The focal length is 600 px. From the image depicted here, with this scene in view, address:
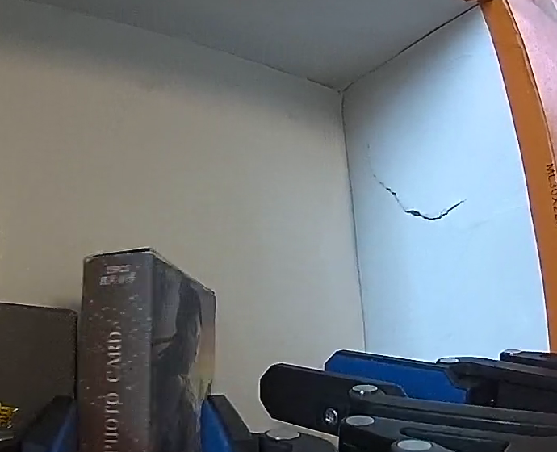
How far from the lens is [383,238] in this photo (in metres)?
0.291

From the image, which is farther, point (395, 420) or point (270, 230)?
point (270, 230)

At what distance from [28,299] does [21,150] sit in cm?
5.6

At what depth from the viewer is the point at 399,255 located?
0.926ft

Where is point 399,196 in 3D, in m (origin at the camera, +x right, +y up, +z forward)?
(0.059, 0.014, 0.286)

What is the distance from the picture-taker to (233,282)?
0.251 metres

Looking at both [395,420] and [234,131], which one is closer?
[395,420]

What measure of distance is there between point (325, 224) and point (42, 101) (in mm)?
145

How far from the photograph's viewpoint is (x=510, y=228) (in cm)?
23.7

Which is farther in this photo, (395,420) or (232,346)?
(232,346)

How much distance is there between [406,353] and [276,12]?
0.535 feet

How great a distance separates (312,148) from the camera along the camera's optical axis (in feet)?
0.995

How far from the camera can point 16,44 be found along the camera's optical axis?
21.6 cm

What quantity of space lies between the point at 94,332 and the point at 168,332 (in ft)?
0.067

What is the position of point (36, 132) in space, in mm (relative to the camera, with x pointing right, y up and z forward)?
(-90, 36, 213)

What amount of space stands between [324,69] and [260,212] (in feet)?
0.297

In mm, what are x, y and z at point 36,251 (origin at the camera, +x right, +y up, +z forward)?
(-85, -9, 200)

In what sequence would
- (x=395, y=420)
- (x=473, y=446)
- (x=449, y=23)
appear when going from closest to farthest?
(x=473, y=446) → (x=395, y=420) → (x=449, y=23)

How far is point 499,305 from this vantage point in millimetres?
236

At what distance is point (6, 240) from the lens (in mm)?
194

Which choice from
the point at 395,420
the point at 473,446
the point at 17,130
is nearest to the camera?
the point at 473,446

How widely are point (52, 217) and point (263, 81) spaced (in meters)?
0.134

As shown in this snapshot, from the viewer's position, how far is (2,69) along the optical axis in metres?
0.210
